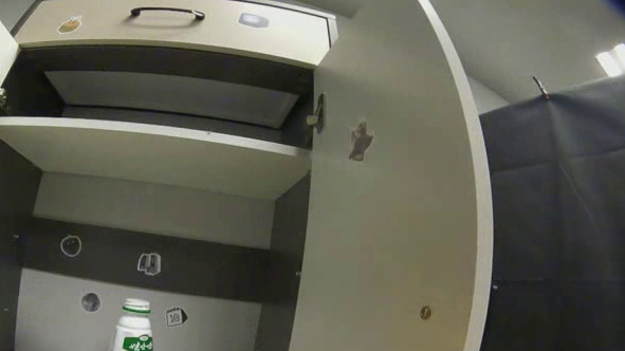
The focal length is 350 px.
Operator: When you look at this photo, can you tell me which of the two, point 435,133 or point 409,71, is positioned farther away from the camera that took it?
Robot: point 409,71
Operator: When you look at this photo, can you tell me which of the two, point 363,114 or point 262,47, is positioned farther away from the camera that took it?
Robot: point 262,47
Operator: When you look at this photo, can you tell me which of the two, point 48,186 or point 205,137, is positioned farther away from the camera that took it?
Robot: point 48,186
Operator: Tell me how far it is between point 313,272 and point 48,186. I need it in cm. No need to be exact.
Robot: 54 centimetres
Operator: please estimate depth for point 313,272
I need it in cm. No need to be exact.
Robot: 35 centimetres
Operator: Point 409,71 and point 205,137: distance? I need it in cm. No need to be exact.
Robot: 27 centimetres
